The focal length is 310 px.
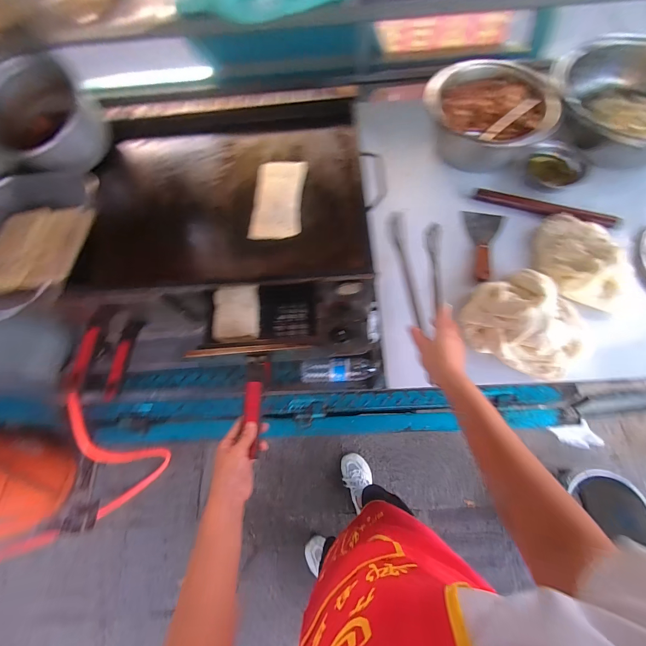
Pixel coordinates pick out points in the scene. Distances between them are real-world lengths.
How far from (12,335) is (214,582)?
0.69 m

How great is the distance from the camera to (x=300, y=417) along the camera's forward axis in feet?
2.81

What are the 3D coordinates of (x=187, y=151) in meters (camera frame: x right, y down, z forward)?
(-0.352, -0.446, 0.798)

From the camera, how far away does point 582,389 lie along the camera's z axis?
0.84 metres

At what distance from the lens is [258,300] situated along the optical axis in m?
0.67

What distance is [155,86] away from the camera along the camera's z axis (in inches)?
33.56

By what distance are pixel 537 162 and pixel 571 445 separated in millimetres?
1180

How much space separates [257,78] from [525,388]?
1.24 metres

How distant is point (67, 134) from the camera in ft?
2.22

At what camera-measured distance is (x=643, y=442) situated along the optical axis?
1314 mm

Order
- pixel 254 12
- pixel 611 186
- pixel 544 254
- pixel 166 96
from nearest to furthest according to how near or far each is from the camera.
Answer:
pixel 254 12 < pixel 544 254 < pixel 611 186 < pixel 166 96

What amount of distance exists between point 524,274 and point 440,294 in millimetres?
168

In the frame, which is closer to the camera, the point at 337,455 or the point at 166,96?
the point at 166,96

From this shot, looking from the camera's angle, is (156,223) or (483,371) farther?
(156,223)

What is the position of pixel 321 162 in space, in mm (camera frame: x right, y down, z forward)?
(-5, -385, 736)

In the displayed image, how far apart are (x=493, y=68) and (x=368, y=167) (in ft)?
1.15

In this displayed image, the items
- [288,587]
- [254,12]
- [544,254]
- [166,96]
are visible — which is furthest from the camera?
[288,587]

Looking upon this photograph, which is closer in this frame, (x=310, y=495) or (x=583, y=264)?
(x=583, y=264)

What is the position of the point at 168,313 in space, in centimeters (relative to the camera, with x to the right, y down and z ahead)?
(-37.1, -2.3, 73.7)

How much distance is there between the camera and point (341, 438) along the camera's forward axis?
134.1cm

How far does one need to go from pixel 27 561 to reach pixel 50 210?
134.4 cm

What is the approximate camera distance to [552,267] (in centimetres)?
62.9

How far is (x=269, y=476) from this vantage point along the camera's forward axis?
1.28 meters
